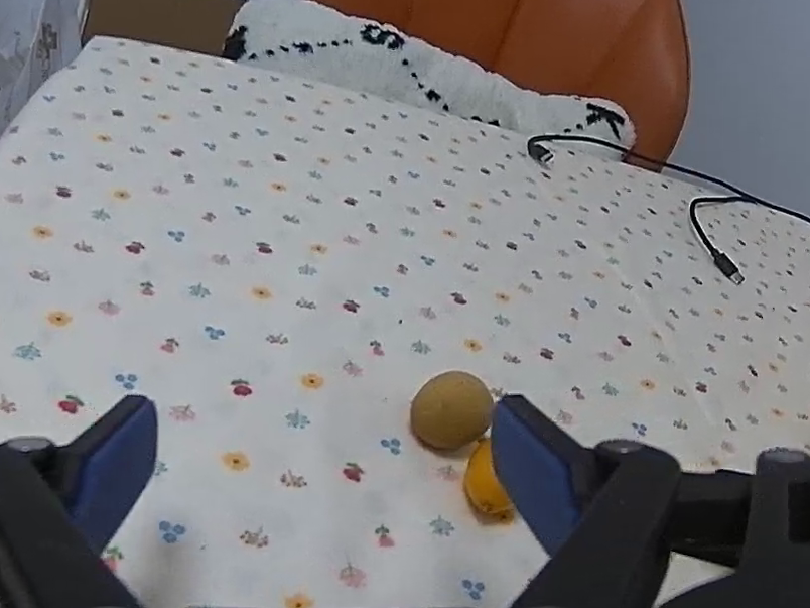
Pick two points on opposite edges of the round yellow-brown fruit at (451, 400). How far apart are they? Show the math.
True size ≈ 2.7 cm
Opposite edges: (451, 371), (451, 450)
Apparent size = 450 - 371 = 79 px
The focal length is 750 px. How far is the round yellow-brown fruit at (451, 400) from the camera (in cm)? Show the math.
Depth = focal length · true size / apparent size = 750 · 2.7 / 79 = 25.6 cm
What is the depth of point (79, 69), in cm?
41.3
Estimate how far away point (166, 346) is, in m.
0.25
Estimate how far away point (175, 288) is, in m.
0.28
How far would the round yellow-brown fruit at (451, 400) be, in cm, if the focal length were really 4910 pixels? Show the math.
Depth = focal length · true size / apparent size = 4910 · 2.7 / 79 = 167.8 cm
